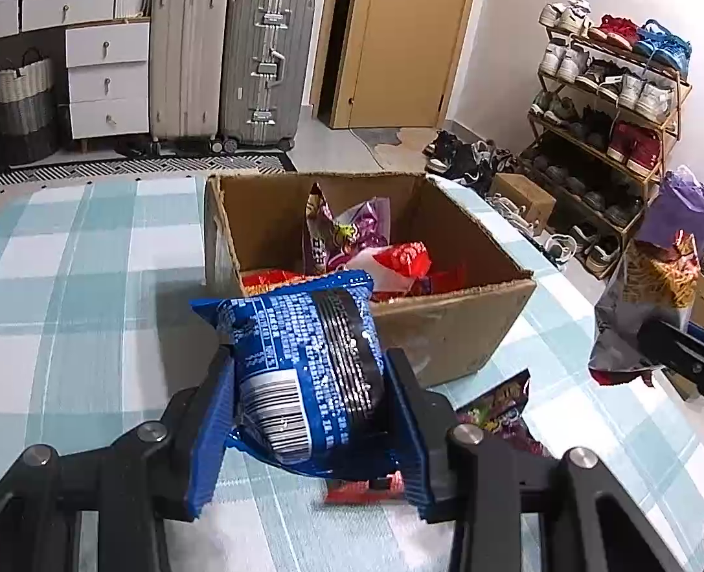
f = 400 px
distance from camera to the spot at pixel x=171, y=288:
0.338 m
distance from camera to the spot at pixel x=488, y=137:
2.319 m
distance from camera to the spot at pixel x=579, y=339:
0.380 m
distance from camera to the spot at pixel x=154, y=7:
1.095 m
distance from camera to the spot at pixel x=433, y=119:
2.527 m
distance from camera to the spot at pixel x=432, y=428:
0.083 m
